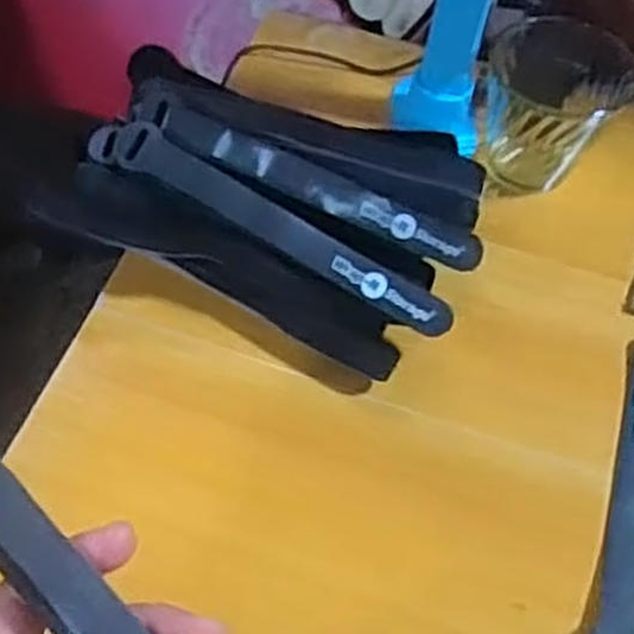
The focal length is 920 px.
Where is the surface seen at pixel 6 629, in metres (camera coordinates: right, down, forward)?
(-0.091, 0.092, 0.261)

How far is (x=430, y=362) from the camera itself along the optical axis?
1.702ft

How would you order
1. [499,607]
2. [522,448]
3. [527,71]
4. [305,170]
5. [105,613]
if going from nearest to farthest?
[105,613]
[499,607]
[522,448]
[305,170]
[527,71]

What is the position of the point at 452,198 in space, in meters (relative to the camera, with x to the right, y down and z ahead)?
(0.078, -0.068, 0.543)

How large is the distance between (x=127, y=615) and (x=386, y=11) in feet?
1.94

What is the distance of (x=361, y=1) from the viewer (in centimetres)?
74.4

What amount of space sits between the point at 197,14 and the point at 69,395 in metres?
0.43

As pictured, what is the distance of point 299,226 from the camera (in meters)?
0.50

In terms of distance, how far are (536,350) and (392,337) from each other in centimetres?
8.1

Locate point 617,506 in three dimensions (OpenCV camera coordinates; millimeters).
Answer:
(153, 97, 477)

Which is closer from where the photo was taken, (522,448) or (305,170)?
(522,448)

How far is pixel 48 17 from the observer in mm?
835

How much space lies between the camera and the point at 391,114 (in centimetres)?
68.1

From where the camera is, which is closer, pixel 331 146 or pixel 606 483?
pixel 606 483

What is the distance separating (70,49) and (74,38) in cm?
1.2

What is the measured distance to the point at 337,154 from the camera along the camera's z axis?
563mm

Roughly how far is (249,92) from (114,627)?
19.48 inches

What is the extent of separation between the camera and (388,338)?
0.53 m

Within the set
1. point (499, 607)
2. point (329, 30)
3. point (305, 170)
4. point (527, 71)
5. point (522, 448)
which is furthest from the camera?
point (329, 30)

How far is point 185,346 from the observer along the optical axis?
0.51 m

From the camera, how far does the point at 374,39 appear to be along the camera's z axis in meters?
0.75

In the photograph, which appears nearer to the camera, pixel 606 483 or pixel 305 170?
pixel 606 483
